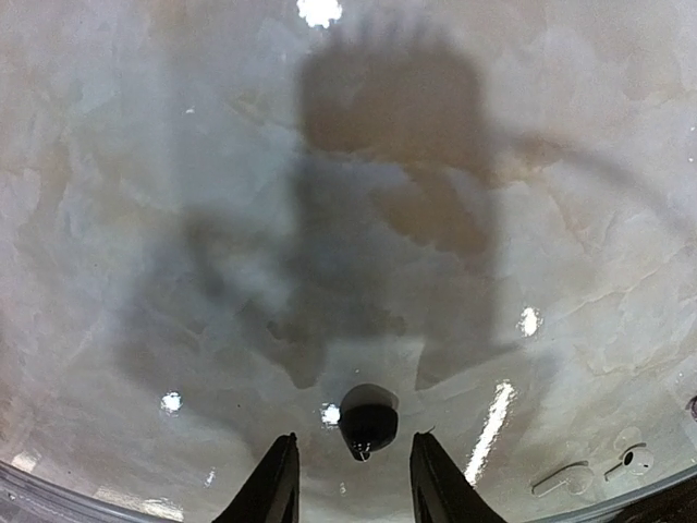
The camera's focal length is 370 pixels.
Query: Give me the range from the camera to the point at (x=54, y=203).
Result: about 79 mm
Query: Is the camera closer to the point at (x=143, y=427) than to the point at (x=578, y=146)? Reply YES or NO.
Result: NO
Query: Report the depth value at the point at (x=547, y=21).
Result: about 58 mm
Query: Tell me the distance between the point at (x=410, y=305) and the point at (x=54, y=203).
Result: about 100 mm
Query: Let me know the depth of the point at (x=202, y=155).
Result: about 74 mm
Query: The point at (x=410, y=305) is how far from the camera?
Result: about 92 mm
